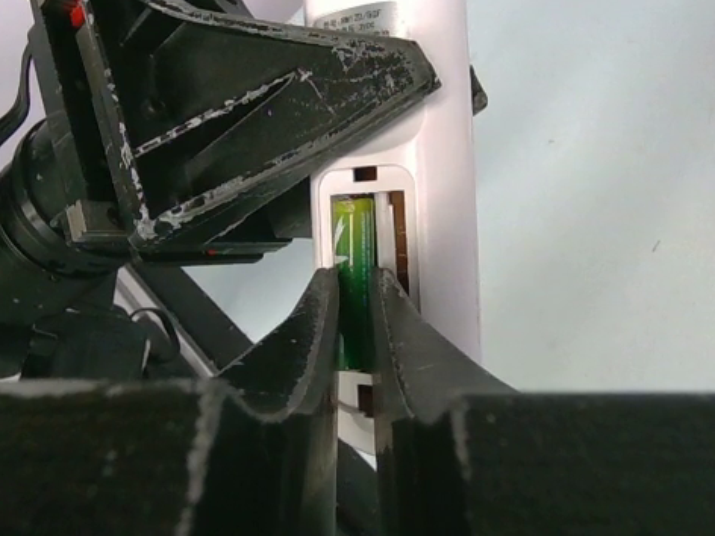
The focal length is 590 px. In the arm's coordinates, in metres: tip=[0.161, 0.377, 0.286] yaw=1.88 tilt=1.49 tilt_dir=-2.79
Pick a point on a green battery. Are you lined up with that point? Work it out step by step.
Green battery: pixel (352, 212)
Where the gripper would land if lowered straight down: (356, 284)
Gap right in the picture ≈ 0.005 m
Gap up in the picture ≈ 0.012 m
Picture right, in the arm's axes = (cos(yaw), sin(yaw)) = (cos(1.88), sin(1.88)) = (-0.304, 0.953)
Picture up, in the arm's axes = (-sin(yaw), cos(yaw)) = (-0.953, -0.304)
Move = gap right × picture right + gap up × picture up = 0.005 × (-0.304, 0.953) + 0.012 × (-0.953, -0.304) = (-0.013, 0.001) m
Goal = tip + move = (0.161, 0.377) + (-0.013, 0.001) = (0.148, 0.378) m
Length of the move = √((-0.013)² + 0.001²) = 0.013 m
Lined up (within 0.02 m)? 0.013 < 0.02, so yes
